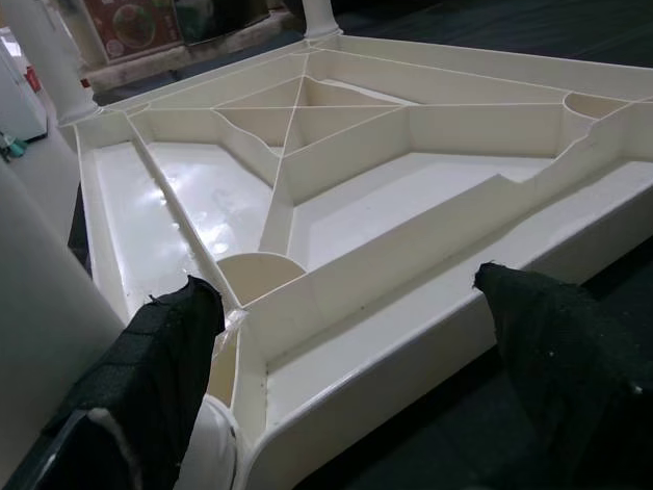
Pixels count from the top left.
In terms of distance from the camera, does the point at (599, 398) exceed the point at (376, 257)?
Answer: No
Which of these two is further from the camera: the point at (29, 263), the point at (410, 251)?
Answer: The point at (410, 251)
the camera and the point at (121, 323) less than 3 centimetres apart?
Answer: No
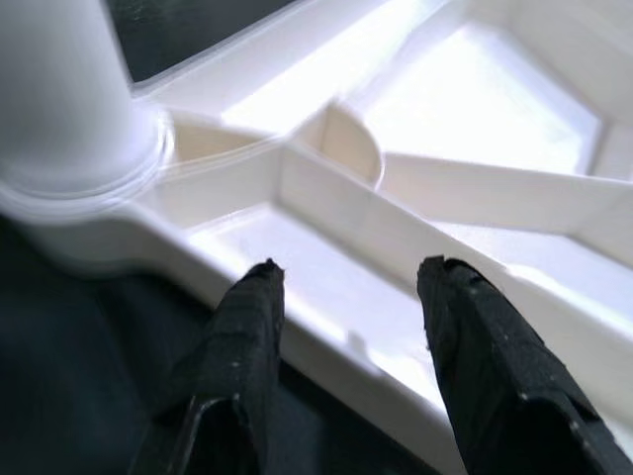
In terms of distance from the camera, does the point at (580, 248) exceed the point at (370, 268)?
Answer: Yes
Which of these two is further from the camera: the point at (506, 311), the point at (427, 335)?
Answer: The point at (427, 335)
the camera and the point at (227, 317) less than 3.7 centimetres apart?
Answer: No
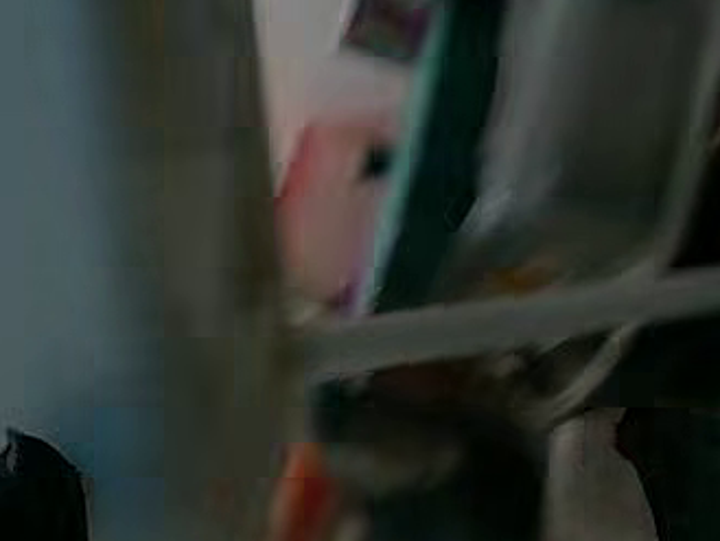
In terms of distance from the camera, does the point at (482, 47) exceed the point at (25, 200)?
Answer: Yes
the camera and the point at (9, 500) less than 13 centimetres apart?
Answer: Yes
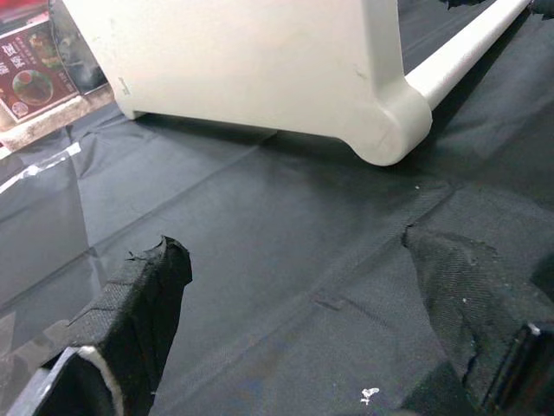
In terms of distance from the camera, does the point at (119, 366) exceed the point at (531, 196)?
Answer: No
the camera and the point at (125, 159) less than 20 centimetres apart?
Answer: No
